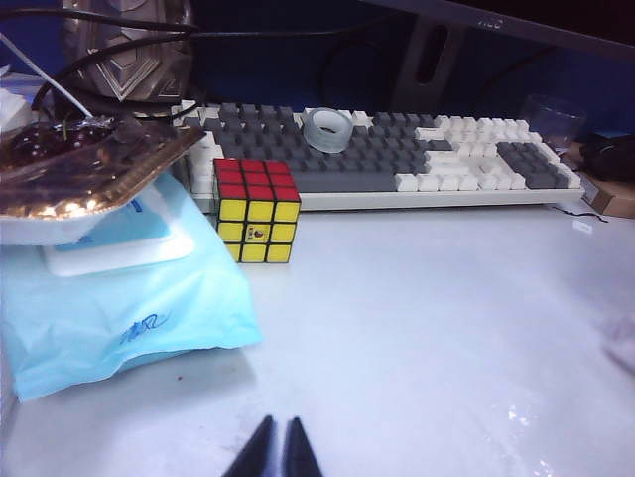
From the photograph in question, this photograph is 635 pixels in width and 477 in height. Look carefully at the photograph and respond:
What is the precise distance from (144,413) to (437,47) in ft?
1.569

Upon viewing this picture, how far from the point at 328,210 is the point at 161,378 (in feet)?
0.731

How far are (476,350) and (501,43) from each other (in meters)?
0.437

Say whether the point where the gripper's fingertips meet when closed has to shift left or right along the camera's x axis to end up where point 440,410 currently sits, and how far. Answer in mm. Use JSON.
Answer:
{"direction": "right", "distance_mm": 77}

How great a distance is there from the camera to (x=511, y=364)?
1.021 ft

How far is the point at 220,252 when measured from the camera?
0.886 feet

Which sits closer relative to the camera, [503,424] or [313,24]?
[503,424]

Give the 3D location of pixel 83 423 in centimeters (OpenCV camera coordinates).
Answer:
(-11.7, 8.9, 21.9)

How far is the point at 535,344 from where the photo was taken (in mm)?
332

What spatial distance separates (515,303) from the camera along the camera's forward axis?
367mm

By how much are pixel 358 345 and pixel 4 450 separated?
19.3cm

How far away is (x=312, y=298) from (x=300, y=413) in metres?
0.092

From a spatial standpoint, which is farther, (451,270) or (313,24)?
(313,24)

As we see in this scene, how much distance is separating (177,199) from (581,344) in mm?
316

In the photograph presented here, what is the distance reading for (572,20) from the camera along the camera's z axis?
454mm

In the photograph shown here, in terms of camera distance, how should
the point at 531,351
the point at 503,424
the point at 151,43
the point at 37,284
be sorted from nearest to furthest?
the point at 37,284 → the point at 503,424 → the point at 531,351 → the point at 151,43

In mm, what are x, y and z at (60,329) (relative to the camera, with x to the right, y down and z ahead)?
(-123, 41, 209)

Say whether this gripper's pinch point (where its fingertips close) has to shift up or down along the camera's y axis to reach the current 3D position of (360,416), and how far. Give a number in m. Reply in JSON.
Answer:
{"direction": "down", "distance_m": 0.061}

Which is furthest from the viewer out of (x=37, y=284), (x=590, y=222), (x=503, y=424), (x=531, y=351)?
(x=590, y=222)

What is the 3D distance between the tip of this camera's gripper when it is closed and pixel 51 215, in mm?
129

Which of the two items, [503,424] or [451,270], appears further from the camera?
[451,270]

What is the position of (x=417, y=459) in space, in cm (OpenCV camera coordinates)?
(4.8, 11.6, 24.0)

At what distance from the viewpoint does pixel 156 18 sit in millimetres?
410

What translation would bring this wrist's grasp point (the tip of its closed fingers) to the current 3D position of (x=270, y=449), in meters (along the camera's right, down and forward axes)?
(-0.019, 0.068, 0.133)

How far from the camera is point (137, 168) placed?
0.747 feet

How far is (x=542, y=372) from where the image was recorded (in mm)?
311

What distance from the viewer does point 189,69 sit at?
45.3cm
